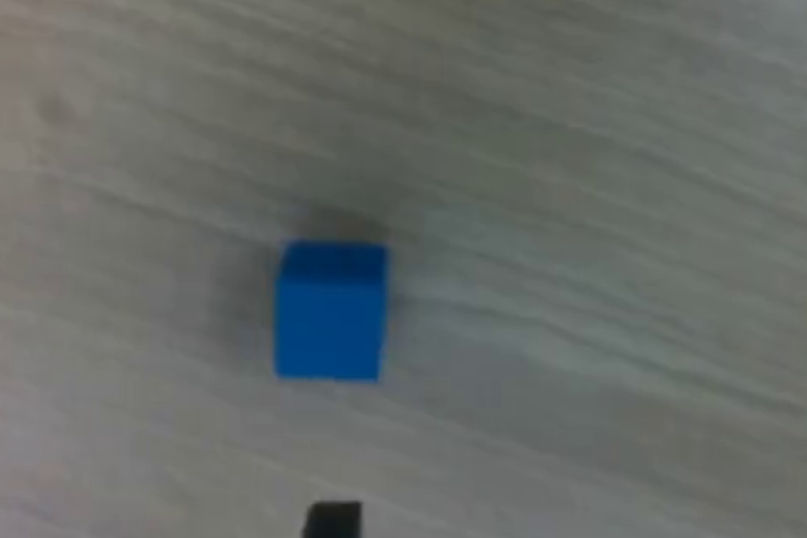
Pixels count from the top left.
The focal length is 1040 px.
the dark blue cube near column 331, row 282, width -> approximately 26 millimeters
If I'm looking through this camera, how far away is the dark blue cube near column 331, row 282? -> approximately 246 millimeters
